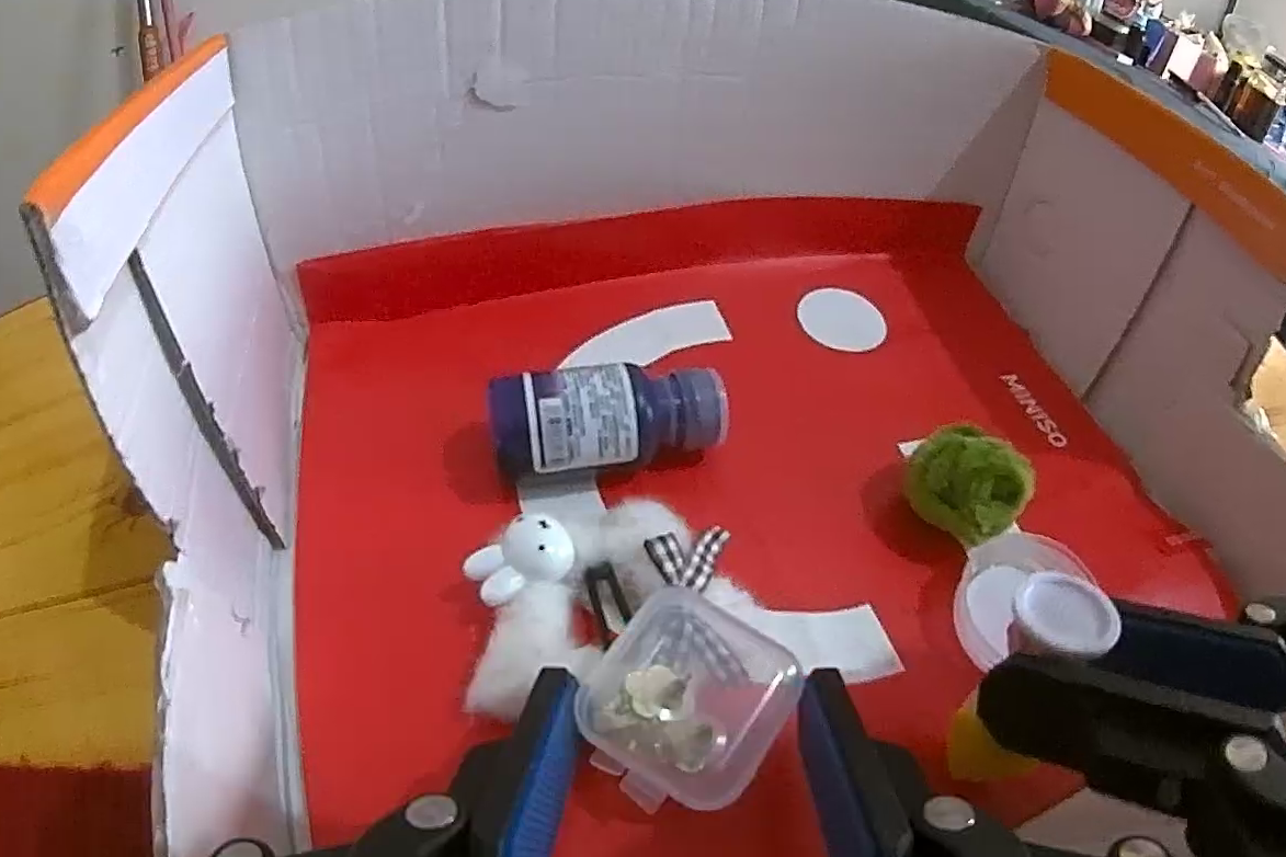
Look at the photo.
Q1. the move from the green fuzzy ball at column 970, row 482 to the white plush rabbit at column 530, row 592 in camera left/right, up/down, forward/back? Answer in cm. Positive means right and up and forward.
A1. [-10.2, -2.4, -1.9]

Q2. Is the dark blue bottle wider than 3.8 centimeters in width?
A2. No.

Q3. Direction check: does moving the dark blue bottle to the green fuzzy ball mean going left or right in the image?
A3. right

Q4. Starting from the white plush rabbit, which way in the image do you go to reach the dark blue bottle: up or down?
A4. up

